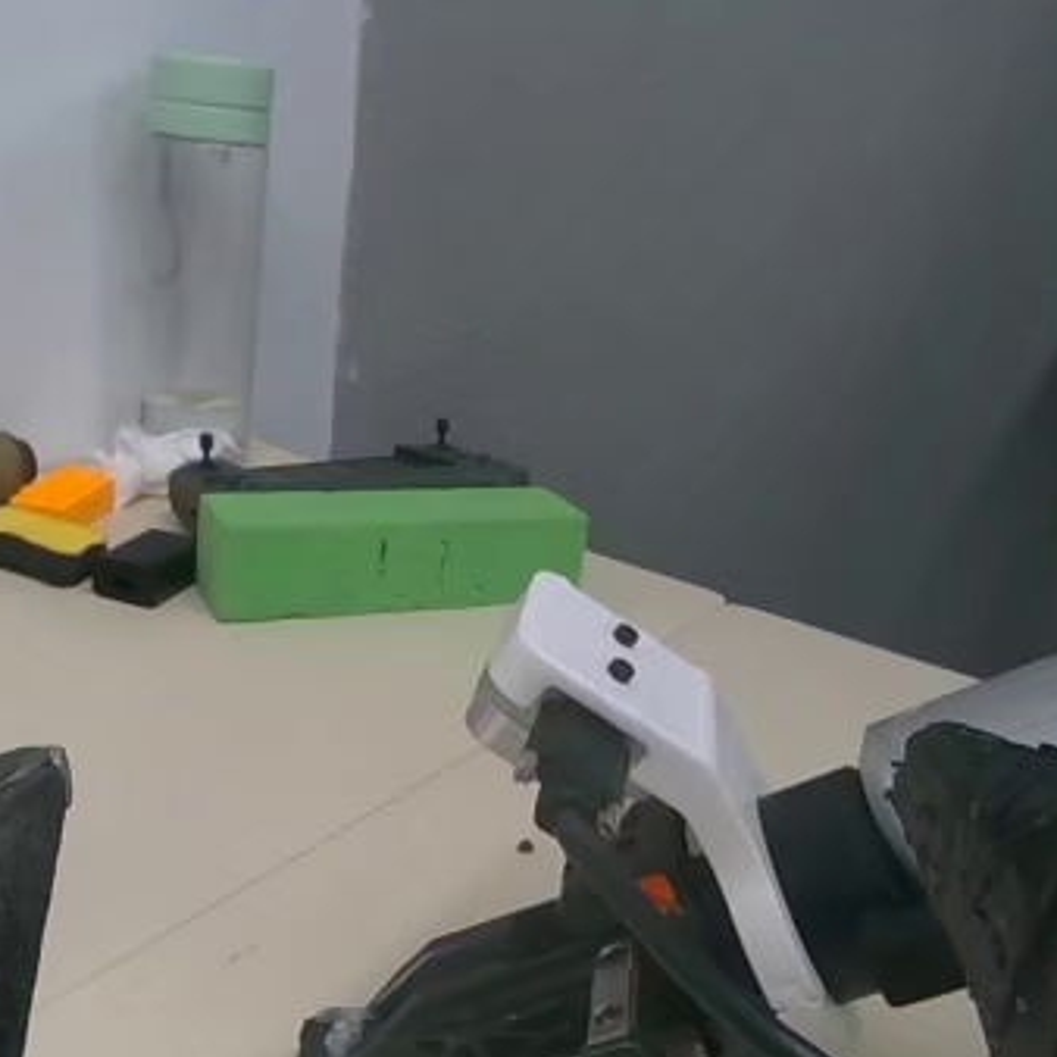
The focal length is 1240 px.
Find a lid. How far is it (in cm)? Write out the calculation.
Position in the image: (207, 98)
Edges: (152, 92), (270, 105)
Size in the image = √((270 - 152)² + (105 - 92)²) = 119 px
True size ≈ 6.6 cm
Distance from the camera = focal length · true size / size in the image = 1240 · 6.6 / 119 = 68.8 cm
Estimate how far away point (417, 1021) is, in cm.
29.3
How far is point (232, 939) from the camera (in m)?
0.365
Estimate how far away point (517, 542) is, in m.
0.629
